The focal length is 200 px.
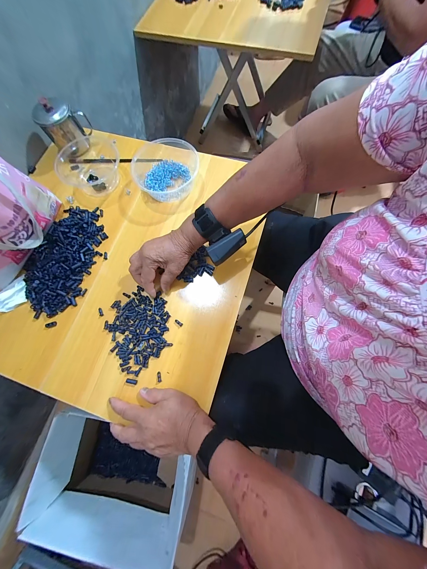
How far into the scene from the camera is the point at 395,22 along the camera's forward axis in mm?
535

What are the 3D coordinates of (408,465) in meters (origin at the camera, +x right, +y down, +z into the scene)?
(0.143, 0.133, 0.149)

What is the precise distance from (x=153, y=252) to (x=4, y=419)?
0.790 metres

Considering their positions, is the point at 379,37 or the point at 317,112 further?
the point at 379,37

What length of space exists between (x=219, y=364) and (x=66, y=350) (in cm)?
29.3

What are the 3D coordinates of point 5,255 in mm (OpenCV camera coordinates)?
(-386, -54, 377)

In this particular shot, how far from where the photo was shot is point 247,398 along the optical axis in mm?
369

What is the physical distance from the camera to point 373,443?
176 mm

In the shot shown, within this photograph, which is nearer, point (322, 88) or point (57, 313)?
point (57, 313)

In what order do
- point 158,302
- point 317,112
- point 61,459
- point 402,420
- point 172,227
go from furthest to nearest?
point 61,459 > point 172,227 > point 158,302 > point 317,112 > point 402,420

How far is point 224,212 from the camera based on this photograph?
1.055ft

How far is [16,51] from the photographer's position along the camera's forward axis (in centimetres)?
42.8

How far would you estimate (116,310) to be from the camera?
39.8 centimetres

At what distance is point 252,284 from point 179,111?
0.938 m

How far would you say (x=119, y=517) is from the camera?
0.549 metres

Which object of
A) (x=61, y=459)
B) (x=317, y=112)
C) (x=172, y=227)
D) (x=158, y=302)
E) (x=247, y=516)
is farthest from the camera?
(x=61, y=459)

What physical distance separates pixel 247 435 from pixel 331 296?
10.75 inches

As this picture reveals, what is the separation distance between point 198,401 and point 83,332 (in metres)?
0.254

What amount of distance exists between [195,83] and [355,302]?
5.030ft

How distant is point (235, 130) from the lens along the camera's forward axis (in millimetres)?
1163

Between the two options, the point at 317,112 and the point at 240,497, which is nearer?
the point at 240,497

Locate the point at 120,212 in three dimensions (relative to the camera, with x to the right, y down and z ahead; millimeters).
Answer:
(-209, -162, 457)

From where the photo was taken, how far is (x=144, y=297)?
0.402m
